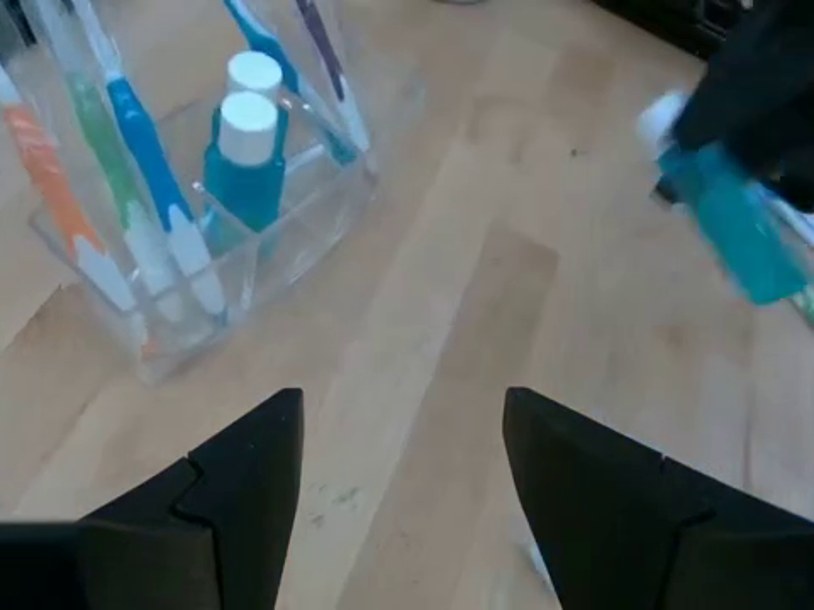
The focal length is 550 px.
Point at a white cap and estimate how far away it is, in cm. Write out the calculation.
Location: (246, 134)
Opposite edges: (245, 165), (250, 92)
Size in pixels = sqrt((250 - 245)^2 + (165 - 92)^2) = 73 px
Physical size: about 2.9 cm
Distance from the camera = focal length * physical size / size in pixels = 550 * 2.9 / 73 = 21.8 cm
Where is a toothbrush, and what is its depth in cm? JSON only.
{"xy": [133, 117], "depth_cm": 19.7}
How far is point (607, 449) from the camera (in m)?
0.076
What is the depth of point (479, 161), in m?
0.368
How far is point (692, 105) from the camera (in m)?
0.207
